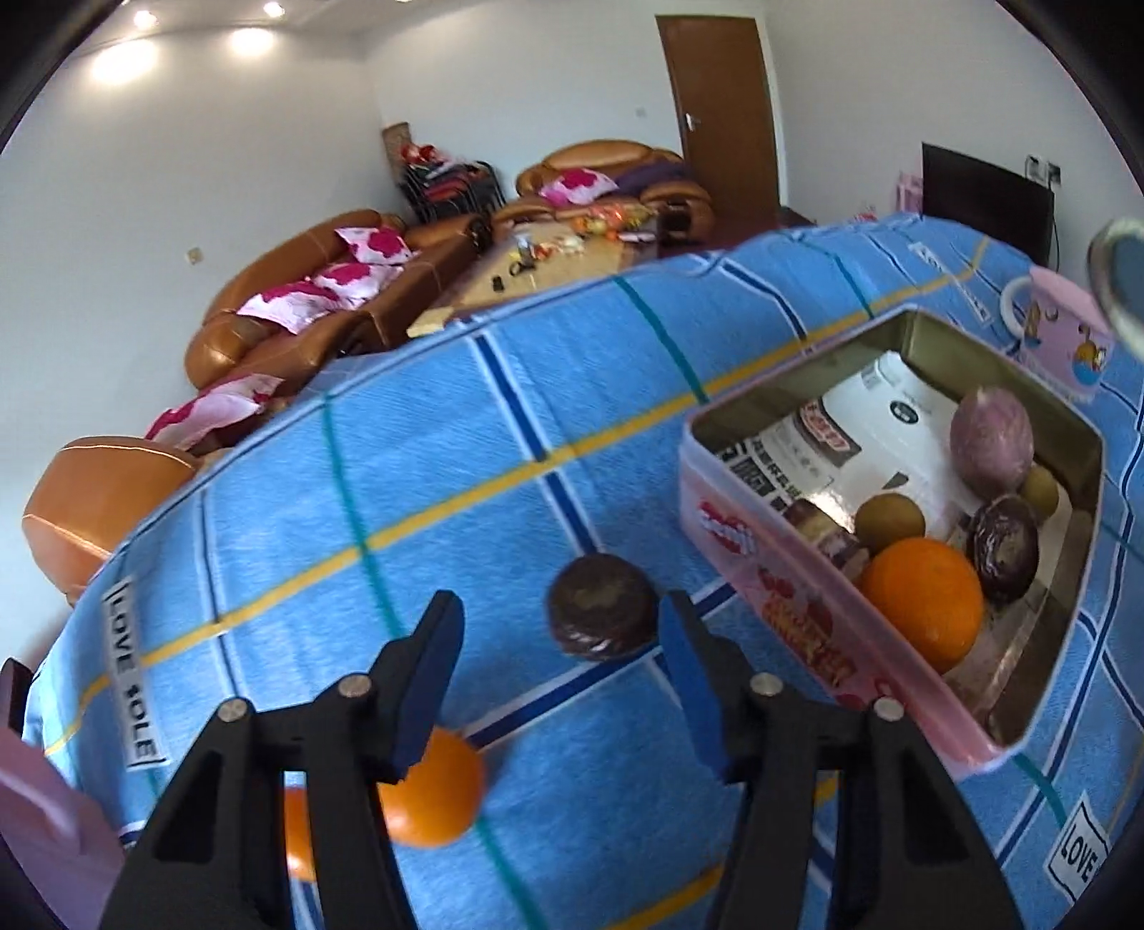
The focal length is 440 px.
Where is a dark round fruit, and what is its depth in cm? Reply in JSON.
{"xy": [603, 607], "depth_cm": 13.1}
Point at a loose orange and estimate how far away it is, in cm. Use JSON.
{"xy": [437, 787], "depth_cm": 9.5}
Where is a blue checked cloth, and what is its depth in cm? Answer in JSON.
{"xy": [444, 458], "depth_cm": 17.0}
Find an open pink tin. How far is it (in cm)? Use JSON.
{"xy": [769, 566], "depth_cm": 11.8}
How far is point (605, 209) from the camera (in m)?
1.716
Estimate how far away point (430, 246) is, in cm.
250.5
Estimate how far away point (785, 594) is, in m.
0.115
